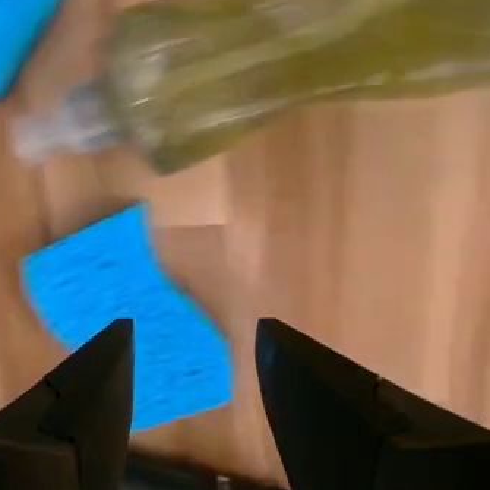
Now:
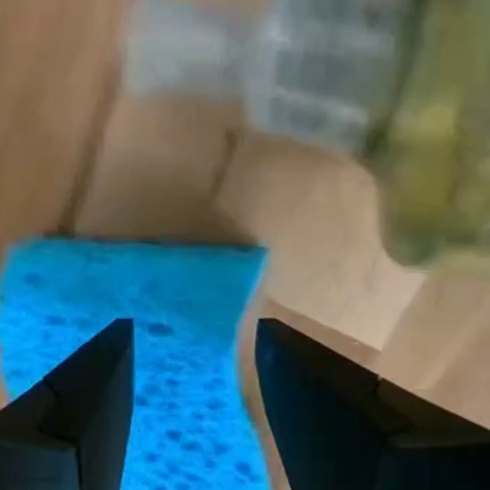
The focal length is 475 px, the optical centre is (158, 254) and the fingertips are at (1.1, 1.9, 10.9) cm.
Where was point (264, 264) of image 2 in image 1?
[145, 208]
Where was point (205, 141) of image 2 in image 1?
[87, 166]
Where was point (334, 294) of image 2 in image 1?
[189, 207]
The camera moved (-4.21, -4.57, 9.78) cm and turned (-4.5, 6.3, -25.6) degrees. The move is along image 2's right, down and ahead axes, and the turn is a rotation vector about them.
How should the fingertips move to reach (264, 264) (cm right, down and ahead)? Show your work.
Same point in image 1: (145, 208)
Lens distortion: small
With the camera's turn undone = (145, 208) rotated by (4.5, -6.3, 25.6) degrees = (124, 158)
Shift in x = 124 - 264 = -140 px
Pixels from centre = 124 - 158 = -34 px
Depth = (focal length × move right - pixels from centre × move ahead) / shift = (475 × (-4.21) - (-34) × 9.78) / (-140) = (-1999.75 - (-332.52)) / (-140) = -1667.23 / (-140) = 11.9 cm
Right of the camera = (x - centre x) × depth / focal length = (264 - 158) × 11.9 / 475 = 2.7 cm
Down from the camera = (y - centre y) × depth / focal length = (264 - 254) × 11.9 / 475 = 0.3 cm
From the fingertips = (right, down, depth) - fingertips = (2.7, 0.3, 11.9) - (1.1, 1.9, 10.9) = (1.6, -1.6, 1.0) cm
Between the fingers? maybe
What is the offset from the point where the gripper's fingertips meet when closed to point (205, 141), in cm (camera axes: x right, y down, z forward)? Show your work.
Same point in image 1: (87, 166)
Lens distortion: small
With the camera's turn undone = (87, 166) rotated by (4.5, -6.3, 25.6) degrees = (88, 91)
Shift in x = 88 - 205 = -117 px
Pixels from centre = 88 - 158 = -70 px
Depth = (focal length × move right - pixels from centre × move ahead) / shift = (475 × (-4.21) - (-70) × 9.78) / (-117) = (-1999.75 - (-684.6)) / (-117) = -1315.15 / (-117) = 11.2 cm
Right of the camera = (x - centre x) × depth / focal length = (205 - 158) × 11.2 / 475 = 1.1 cm
Down from the camera = (y - centre y) × depth / focal length = (141 - 254) × 11.2 / 475 = -2.7 cm
From the fingertips = (right, down, depth) - fingertips = (1.1, -2.7, 11.2) - (1.1, 1.9, 10.9) = (0.0, -4.6, 0.3) cm
Between the fingers? no
